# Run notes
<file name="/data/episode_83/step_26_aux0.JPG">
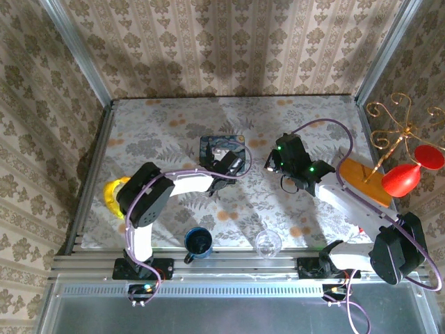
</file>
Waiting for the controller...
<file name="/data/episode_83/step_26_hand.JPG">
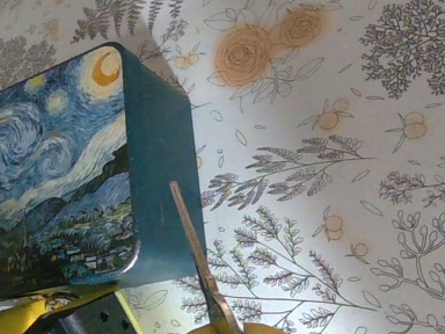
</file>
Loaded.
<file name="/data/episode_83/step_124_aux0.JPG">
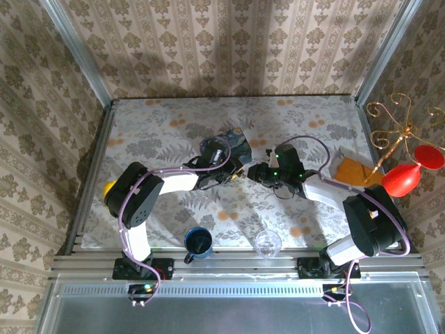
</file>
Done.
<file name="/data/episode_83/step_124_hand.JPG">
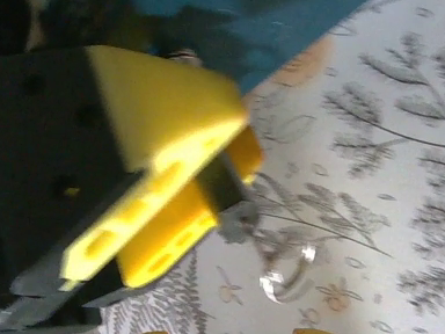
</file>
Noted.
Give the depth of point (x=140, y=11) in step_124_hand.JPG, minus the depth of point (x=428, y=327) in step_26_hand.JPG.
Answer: -98 millimetres.
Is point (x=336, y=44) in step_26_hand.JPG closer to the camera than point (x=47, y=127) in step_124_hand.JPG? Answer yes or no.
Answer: No.
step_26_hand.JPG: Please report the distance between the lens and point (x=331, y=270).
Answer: 243 millimetres.
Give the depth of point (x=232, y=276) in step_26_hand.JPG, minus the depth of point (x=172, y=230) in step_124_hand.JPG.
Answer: 127 millimetres.
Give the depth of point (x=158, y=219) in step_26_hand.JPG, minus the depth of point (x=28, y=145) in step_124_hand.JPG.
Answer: 128 millimetres.
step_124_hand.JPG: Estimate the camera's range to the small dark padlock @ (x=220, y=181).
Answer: 122 millimetres.
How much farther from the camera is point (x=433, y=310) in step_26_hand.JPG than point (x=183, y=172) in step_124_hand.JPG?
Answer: 102 millimetres.
